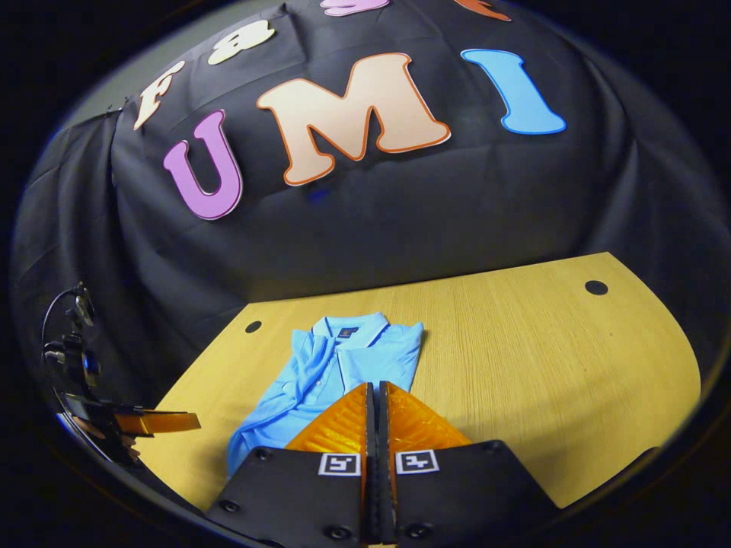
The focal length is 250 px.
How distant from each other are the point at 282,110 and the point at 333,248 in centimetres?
39.3

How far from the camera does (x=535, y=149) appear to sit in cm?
35.5

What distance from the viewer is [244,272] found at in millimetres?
644

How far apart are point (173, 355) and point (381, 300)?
3.186 ft

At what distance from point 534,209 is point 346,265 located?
1.527 ft

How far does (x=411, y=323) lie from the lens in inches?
17.78

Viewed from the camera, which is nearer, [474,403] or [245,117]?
[474,403]

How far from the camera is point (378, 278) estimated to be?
590 mm

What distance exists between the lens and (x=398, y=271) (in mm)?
569

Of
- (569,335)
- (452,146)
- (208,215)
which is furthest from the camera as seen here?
(208,215)

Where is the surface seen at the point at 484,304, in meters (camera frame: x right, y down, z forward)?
(0.229, 0.065, 0.427)

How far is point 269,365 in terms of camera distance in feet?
1.405

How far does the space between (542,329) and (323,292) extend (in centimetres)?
52.5

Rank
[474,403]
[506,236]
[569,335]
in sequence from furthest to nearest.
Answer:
[506,236], [569,335], [474,403]

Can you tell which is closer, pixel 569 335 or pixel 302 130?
pixel 569 335

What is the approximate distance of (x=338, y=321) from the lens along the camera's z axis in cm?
53.3

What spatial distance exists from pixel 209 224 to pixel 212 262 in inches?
5.66

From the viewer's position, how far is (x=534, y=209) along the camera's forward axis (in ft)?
1.389

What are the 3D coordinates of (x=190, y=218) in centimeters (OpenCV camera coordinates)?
(-50.3, -18.5, 55.1)

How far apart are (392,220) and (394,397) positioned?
0.438m

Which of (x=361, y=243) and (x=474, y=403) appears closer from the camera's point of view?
(x=474, y=403)

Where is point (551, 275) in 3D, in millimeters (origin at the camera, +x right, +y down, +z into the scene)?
(404, 0, 418)

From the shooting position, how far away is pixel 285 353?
459 millimetres
